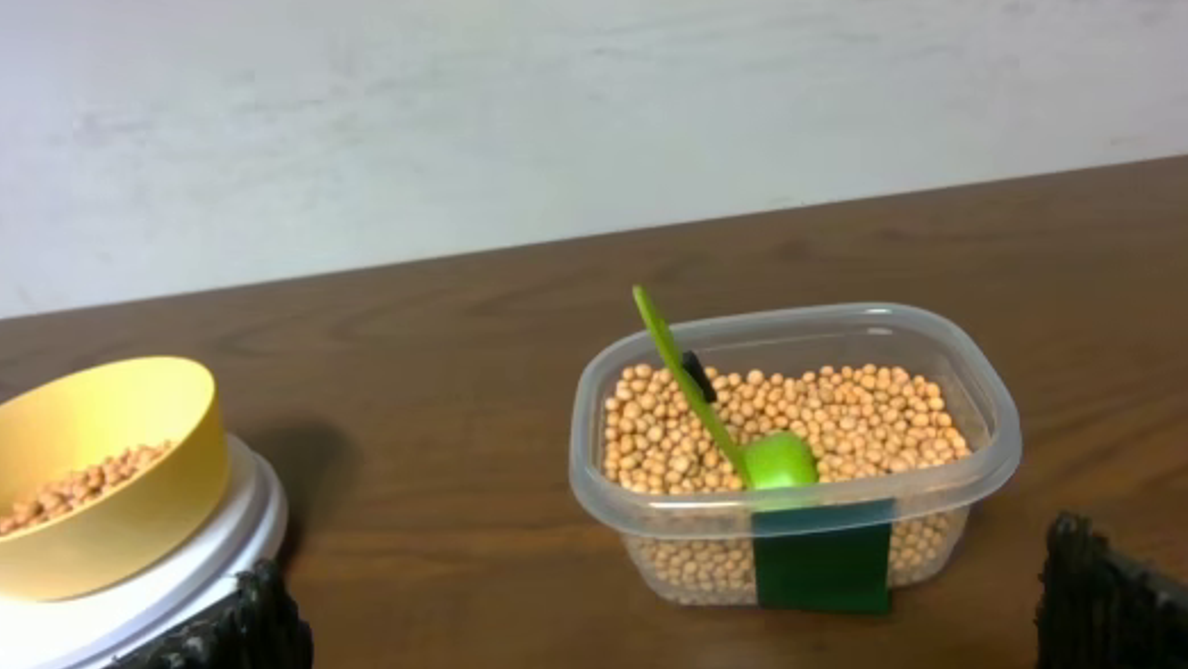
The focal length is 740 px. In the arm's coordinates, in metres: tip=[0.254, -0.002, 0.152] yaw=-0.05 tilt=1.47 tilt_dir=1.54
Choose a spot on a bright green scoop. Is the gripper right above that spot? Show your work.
Bright green scoop: at (774, 465)
Spot straight below the gripper: below the picture
Gap right in the picture: about 0.032 m
Gap up in the picture: about 0.153 m
Picture right, in the arm's axes = (cos(yaw), sin(yaw)) = (cos(-0.05), sin(-0.05)) = (0.999, -0.050)
Picture up, in the arm's axes = (-sin(yaw), cos(yaw)) = (0.050, 0.999)
Move = gap right * picture right + gap up * picture up = 0.032 * (0.999, -0.050) + 0.153 * (0.050, 0.999) = (0.040, 0.151) m
Goal = tip + move = (0.254, -0.002) + (0.040, 0.151) = (0.294, 0.149) m
Distance to move = sqrt(0.040^2 + 0.151^2) = 0.156 m
Lined up (within 0.02 m)? 0.156 >= 0.02, so no
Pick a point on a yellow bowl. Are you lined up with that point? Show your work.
Yellow bowl: at (137, 401)
Spot straight below the gripper: below the picture
Gap right in the picture: about -0.262 m
Gap up in the picture: about 0.227 m
Picture right, in the arm's axes = (cos(yaw), sin(yaw)) = (cos(-0.05), sin(-0.05)) = (0.999, -0.050)
Picture up, in the arm's axes = (-sin(yaw), cos(yaw)) = (0.050, 0.999)
Move = gap right * picture right + gap up * picture up = -0.262 * (0.999, -0.050) + 0.227 * (0.050, 0.999) = (-0.250, 0.240) m
Goal = tip + move = (0.254, -0.002) + (-0.250, 0.240) = (0.004, 0.238) m
Distance to move = sqrt((-0.250)^2 + 0.240^2) = 0.347 m
Lined up (within 0.02 m)? 0.347 >= 0.02, so no
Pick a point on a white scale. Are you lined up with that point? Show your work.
White scale: at (14, 649)
Spot straight below the gripper: below the picture
Gap right in the picture: about -0.254 m
Gap up in the picture: about 0.112 m
Picture right, in the arm's axes = (cos(yaw), sin(yaw)) = (cos(-0.05), sin(-0.05)) = (0.999, -0.050)
Picture up, in the arm's axes = (-sin(yaw), cos(yaw)) = (0.050, 0.999)
Move = gap right * picture right + gap up * picture up = -0.254 * (0.999, -0.050) + 0.112 * (0.050, 0.999) = (-0.248, 0.125) m
Goal = tip + move = (0.254, -0.002) + (-0.248, 0.125) = (0.006, 0.123) m
Distance to move = sqrt((-0.248)^2 + 0.125^2) = 0.278 m
Lined up (within 0.02 m)? 0.278 >= 0.02, so no
